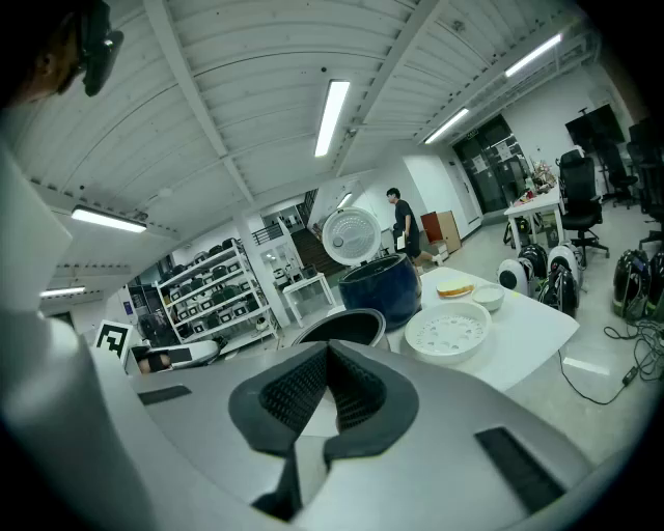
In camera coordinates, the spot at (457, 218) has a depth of 308 cm.
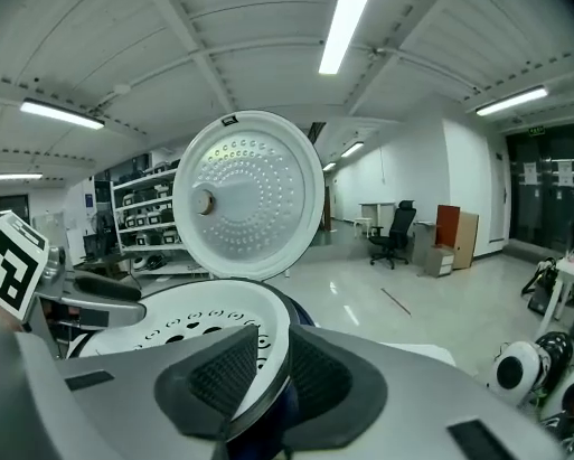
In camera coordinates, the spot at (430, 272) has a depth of 209 cm.
